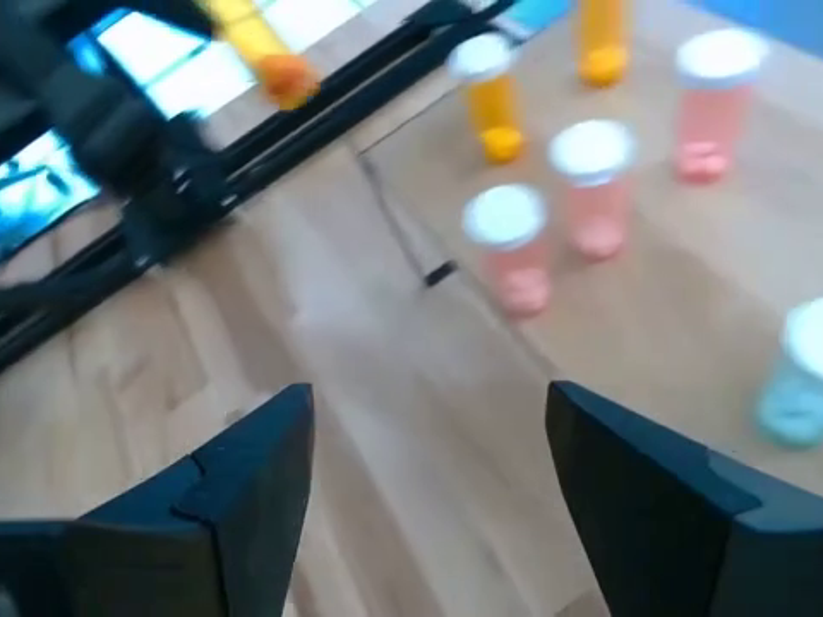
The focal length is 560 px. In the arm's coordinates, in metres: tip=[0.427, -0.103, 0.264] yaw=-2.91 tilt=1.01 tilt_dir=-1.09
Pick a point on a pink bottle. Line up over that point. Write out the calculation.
Pink bottle: at (590, 153)
Spot straight below the gripper: (573, 592)
Error right in the image ≈ 0.047 m
Error up in the image ≈ 0.116 m
Image right, in the arm's axes = (cos(yaw), sin(yaw)) = (cos(-2.91), sin(-2.91)) = (-0.973, -0.230)
Image up, in the arm's axes = (-sin(yaw), cos(yaw)) = (0.230, -0.973)
Move = error right × image right + error up × image up = 0.047 × (-0.973, -0.230) + 0.116 × (0.230, -0.973) = (-0.019, -0.124) m
Target = tip + move = (0.427, -0.103) + (-0.019, -0.124) = (0.408, -0.227) m
Distance to move = √((-0.019)² + (-0.124)²) = 0.125 m
Lined up before moving (within 0.02 m)? 0.125 ≥ 0.02, so no
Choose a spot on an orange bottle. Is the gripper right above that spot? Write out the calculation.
Orange bottle: at (602, 48)
Spot straight below the gripper: (573, 592)
Error right in the image ≈ 0.072 m
Error up in the image ≈ 0.228 m
Image right, in the arm's axes = (cos(yaw), sin(yaw)) = (cos(-2.91), sin(-2.91)) = (-0.973, -0.230)
Image up, in the arm's axes = (-sin(yaw), cos(yaw)) = (0.230, -0.973)
Move = error right × image right + error up × image up = 0.072 × (-0.973, -0.230) + 0.228 × (0.230, -0.973) = (-0.018, -0.238) m
Target = tip + move = (0.427, -0.103) + (-0.018, -0.238) = (0.409, -0.341) m
Distance to move = √((-0.018)² + (-0.238)²) = 0.239 m
Lined up (within 0.02 m)? 0.239 ≥ 0.02, so no
